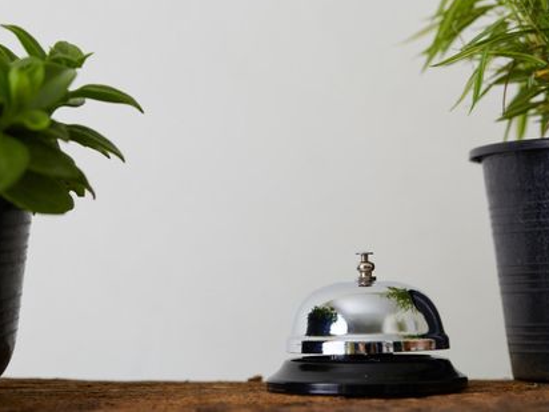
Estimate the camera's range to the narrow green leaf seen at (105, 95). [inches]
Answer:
roughly 20.7 inches
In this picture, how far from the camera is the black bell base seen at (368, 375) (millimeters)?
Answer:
roughly 528 millimeters
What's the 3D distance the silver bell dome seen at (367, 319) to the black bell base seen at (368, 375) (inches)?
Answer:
roughly 1.0 inches
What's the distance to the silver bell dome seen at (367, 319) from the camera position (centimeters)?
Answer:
roughly 54.0 centimeters
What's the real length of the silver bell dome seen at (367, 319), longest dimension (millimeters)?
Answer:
roughly 64 millimeters
